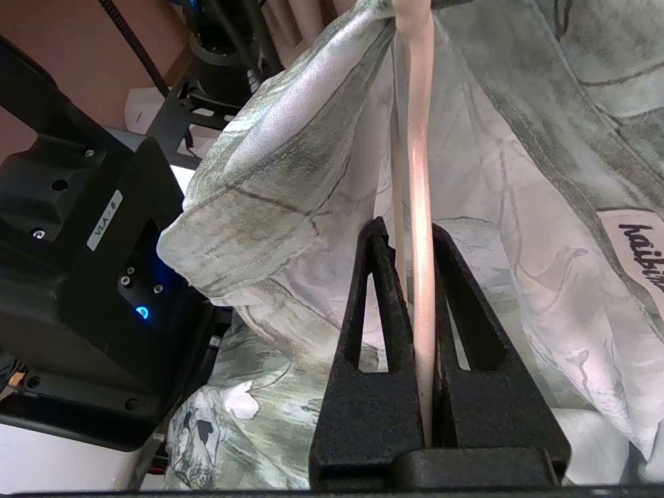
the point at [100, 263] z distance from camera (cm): 29.3
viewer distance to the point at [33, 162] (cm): 27.3
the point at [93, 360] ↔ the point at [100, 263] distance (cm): 9.4
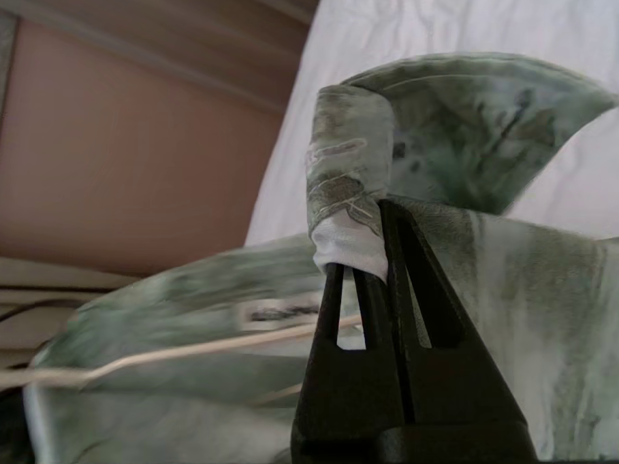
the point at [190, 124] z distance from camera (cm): 163.0
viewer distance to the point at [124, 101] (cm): 152.9
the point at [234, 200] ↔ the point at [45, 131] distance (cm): 66.1
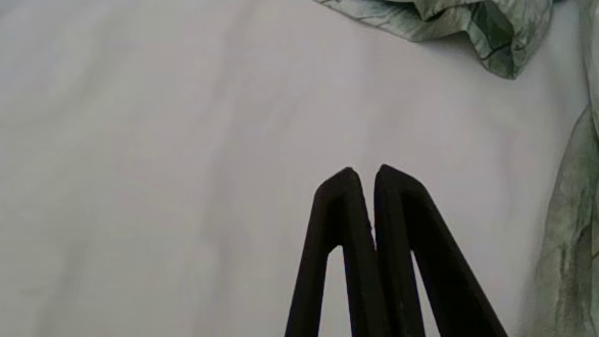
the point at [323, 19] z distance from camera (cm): 32.9
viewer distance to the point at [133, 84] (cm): 31.1
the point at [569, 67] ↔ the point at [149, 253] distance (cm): 20.0
